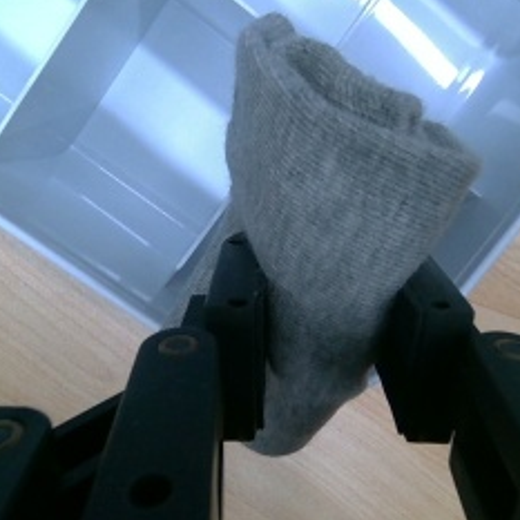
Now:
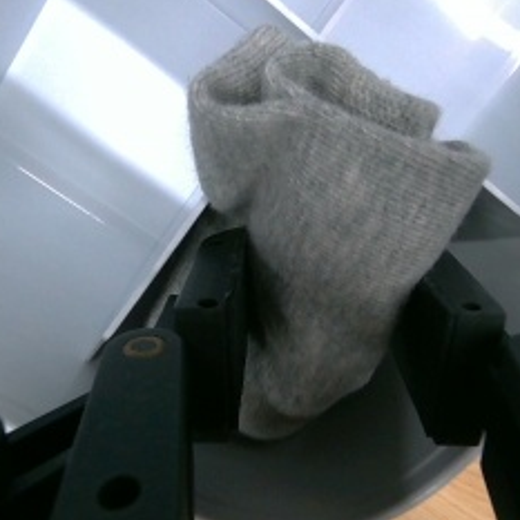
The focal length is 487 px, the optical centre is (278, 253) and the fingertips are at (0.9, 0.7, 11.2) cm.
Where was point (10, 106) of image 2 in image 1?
[100, 126]
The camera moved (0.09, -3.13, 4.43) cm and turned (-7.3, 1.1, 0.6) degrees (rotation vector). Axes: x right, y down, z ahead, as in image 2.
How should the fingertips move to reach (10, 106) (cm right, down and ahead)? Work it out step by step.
In image 1: (100, 126)
Lens distortion: small
Corrected for the turn = (100, 126) rotated by (7.3, -1.1, -0.6) degrees = (80, 58)
Parallax in x = 80 − 10 = 70 px
Pixels from centre = 80 − 278 = -198 px
Depth = (focal length × move right − pixels from centre × move ahead) ÷ parallax = (487 × 0.09 − (-198) × 4.43) ÷ 70 = (43.83 − (-877.14)) ÷ 70 = 920.97 ÷ 70 = 13.2 cm
Right of the camera = (x − centre x) × depth ÷ focal length = (10 − 278) × 13.2 ÷ 487 = -7.3 cm
Down from the camera = (y − centre y) × depth ÷ focal length = (106 − 253) × 13.2 ÷ 487 = -4.0 cm
From the fingertips = (right, down, depth) − fingertips = (-7.3, -4.0, 13.2) − (0.9, 0.7, 11.2) = (-8.2, -4.7, 2.0) cm
Is that point where the fingertips would close? no
